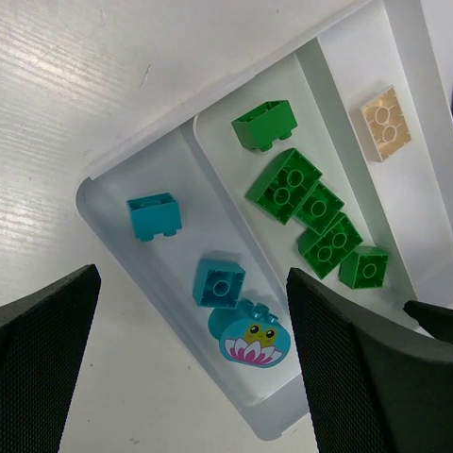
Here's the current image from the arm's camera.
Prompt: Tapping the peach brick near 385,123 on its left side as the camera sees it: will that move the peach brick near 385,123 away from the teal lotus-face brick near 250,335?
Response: Yes.

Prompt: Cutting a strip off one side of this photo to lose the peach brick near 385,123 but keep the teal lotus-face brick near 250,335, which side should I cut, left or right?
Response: Right.

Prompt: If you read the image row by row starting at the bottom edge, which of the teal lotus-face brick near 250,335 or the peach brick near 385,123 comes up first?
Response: The teal lotus-face brick.

